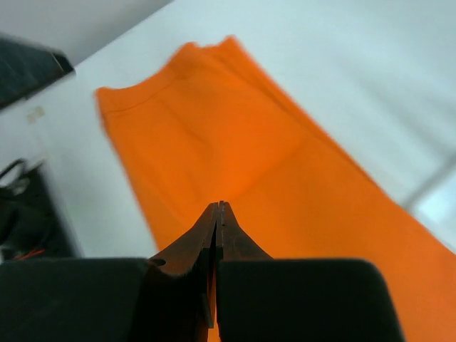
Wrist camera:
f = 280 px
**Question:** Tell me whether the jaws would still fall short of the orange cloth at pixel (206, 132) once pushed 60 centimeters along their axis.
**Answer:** no

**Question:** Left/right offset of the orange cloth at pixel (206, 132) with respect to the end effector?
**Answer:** left: 26 millimeters

